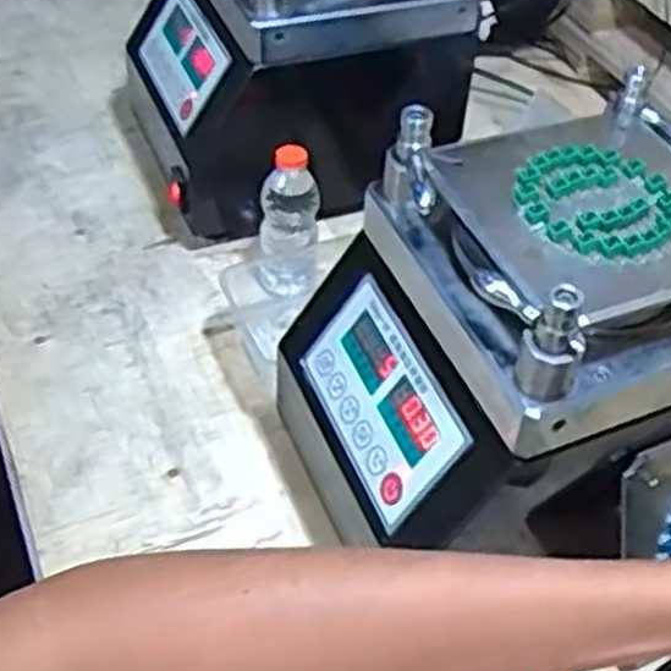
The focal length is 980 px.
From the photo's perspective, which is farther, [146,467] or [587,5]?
[587,5]

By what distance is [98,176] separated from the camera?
1.027 metres

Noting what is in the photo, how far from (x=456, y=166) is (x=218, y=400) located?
326 mm

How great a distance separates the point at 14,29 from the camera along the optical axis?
120.5 centimetres

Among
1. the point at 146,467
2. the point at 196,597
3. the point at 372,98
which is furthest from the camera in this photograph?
the point at 372,98

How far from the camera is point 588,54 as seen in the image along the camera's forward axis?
4.565 ft

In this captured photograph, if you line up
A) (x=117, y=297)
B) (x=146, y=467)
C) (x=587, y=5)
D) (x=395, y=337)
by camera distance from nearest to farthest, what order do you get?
(x=395, y=337) → (x=146, y=467) → (x=117, y=297) → (x=587, y=5)

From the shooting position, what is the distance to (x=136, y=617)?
0.345 metres

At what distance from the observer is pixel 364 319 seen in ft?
2.181

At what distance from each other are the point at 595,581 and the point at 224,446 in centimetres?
46.8

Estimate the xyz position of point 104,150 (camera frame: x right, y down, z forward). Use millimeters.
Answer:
(-243, -196, 1064)

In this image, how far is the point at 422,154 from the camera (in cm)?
61.6

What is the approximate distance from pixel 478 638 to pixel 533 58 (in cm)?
104.8

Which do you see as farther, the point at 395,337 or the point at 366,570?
the point at 395,337

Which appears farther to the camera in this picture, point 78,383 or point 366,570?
point 78,383

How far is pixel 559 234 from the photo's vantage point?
1.874 feet

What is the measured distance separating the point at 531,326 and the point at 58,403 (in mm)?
457

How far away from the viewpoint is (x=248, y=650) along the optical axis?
35.1cm

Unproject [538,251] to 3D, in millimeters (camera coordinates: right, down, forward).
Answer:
(119, -49, 566)

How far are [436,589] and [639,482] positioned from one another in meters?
0.286

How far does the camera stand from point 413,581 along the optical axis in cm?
36.6

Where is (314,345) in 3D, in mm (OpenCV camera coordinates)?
(-14, 6, 697)

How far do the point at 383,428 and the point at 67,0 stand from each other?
0.832m
